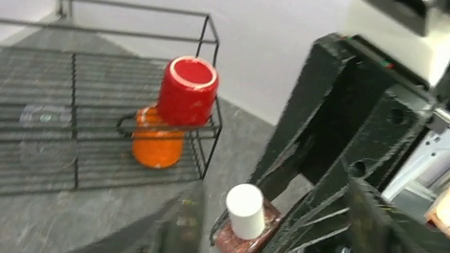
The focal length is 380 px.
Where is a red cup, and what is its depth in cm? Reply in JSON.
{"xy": [190, 84], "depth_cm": 55.3}
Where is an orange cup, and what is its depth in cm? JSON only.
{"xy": [157, 147], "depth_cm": 65.3}
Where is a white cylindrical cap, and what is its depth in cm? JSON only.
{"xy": [244, 197], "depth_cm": 15.9}
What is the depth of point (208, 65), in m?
0.599
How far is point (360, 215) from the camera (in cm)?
11.7
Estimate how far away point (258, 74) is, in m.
0.890
